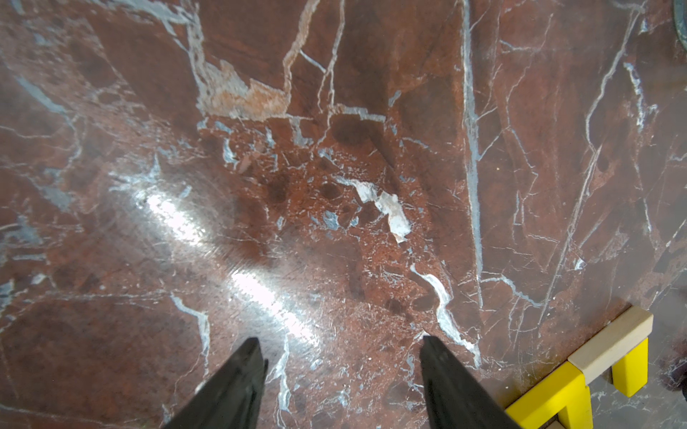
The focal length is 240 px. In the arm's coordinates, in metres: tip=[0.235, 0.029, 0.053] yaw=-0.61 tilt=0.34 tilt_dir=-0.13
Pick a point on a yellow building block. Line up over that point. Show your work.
Yellow building block: pixel (559, 395)
Going straight down, the gripper lands at: (318, 284)
Gap right in the picture: about 0.224 m
Gap up in the picture: about -0.148 m
Picture right, in the arm's axes = (cos(yaw), sin(yaw)) = (cos(-0.61), sin(-0.61)) = (0.820, -0.573)
Picture up, in the arm's axes = (-sin(yaw), cos(yaw)) = (0.573, 0.820)
Move = gap right * picture right + gap up * picture up = 0.224 * (0.820, -0.573) + (-0.148) * (0.573, 0.820) = (0.099, -0.250) m
Target = tip + move = (0.235, 0.029) + (0.099, -0.250) = (0.334, -0.221) m
Length of the move = sqrt(0.099^2 + (-0.250)^2) = 0.269 m
Already lined up (within 0.02 m)? 0.269 >= 0.02, so no
